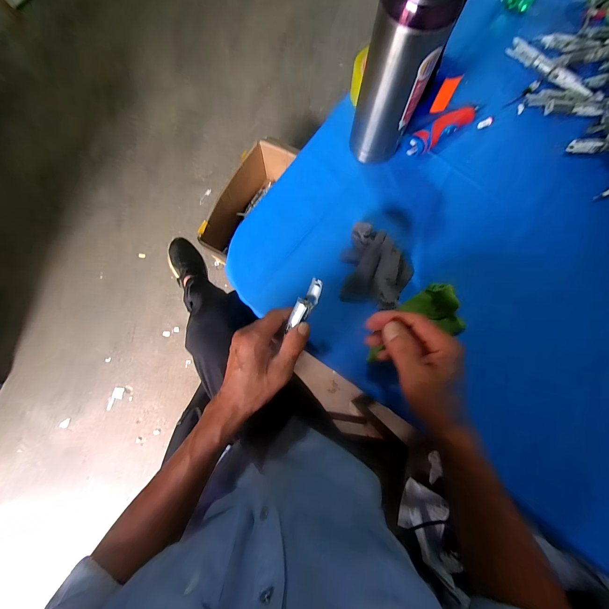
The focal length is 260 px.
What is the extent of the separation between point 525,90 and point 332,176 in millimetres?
366

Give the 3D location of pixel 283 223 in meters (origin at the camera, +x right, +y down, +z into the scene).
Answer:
(-0.035, -0.135, 0.438)

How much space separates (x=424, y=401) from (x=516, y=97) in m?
0.544

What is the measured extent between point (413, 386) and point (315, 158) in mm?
372

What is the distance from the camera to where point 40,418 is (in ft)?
3.126

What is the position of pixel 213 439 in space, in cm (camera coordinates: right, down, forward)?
(-10.1, 14.9, 29.1)

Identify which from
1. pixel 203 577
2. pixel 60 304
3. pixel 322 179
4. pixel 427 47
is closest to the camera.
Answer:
pixel 203 577

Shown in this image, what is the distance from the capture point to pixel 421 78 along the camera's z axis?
30.4 centimetres

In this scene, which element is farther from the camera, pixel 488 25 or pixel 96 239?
pixel 96 239

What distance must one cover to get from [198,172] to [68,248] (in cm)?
63.2

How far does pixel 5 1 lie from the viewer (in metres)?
1.143

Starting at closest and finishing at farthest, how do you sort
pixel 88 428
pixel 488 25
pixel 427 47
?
pixel 427 47, pixel 488 25, pixel 88 428

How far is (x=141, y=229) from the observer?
1075mm

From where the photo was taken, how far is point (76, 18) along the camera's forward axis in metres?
1.263

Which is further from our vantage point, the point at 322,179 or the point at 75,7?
the point at 75,7

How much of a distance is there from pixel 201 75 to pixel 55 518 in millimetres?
1968

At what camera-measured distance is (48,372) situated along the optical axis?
1.009m

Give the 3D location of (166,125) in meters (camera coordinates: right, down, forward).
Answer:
(-0.604, -0.782, 1.151)

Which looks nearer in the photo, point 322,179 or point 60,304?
point 322,179

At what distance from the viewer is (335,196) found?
17.53 inches

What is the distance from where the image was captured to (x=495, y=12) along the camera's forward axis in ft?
1.630

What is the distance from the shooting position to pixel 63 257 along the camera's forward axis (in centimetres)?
109.9

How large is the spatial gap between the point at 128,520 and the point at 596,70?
3.132 feet
